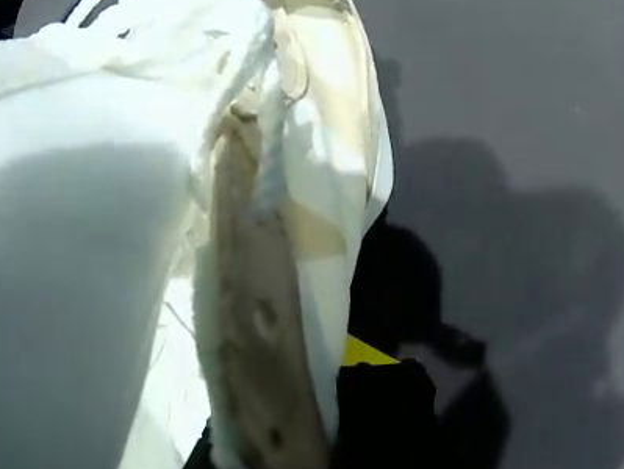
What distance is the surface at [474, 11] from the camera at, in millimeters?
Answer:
175 mm
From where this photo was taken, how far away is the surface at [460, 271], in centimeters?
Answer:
17.4 cm
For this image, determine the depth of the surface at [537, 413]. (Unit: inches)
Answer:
6.1 in
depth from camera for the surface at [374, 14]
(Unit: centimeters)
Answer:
19.4 cm
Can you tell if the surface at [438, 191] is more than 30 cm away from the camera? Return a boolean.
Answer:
false
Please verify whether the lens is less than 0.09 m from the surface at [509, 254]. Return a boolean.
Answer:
false
